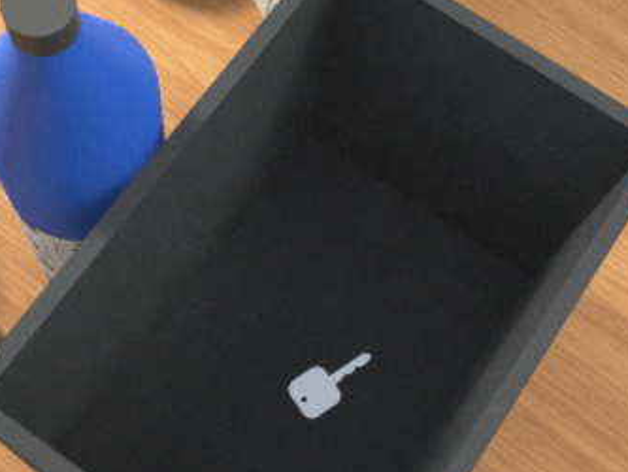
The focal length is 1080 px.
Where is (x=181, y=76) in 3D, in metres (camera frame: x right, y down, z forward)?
(-0.094, -0.113, 0.764)

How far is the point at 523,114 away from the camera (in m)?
0.575

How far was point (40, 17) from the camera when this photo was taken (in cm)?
42.1

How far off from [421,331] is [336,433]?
89 millimetres

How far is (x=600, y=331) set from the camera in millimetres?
726

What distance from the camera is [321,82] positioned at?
68.1 cm

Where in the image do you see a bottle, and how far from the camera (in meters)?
[63,112], 0.457 meters

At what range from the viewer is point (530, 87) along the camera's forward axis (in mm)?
551

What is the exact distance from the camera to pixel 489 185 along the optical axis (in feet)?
2.168

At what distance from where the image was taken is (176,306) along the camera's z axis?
0.703 meters

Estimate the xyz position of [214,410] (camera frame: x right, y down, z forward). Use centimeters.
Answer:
(-6.4, 11.1, 68.3)

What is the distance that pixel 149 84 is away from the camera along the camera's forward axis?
494 millimetres
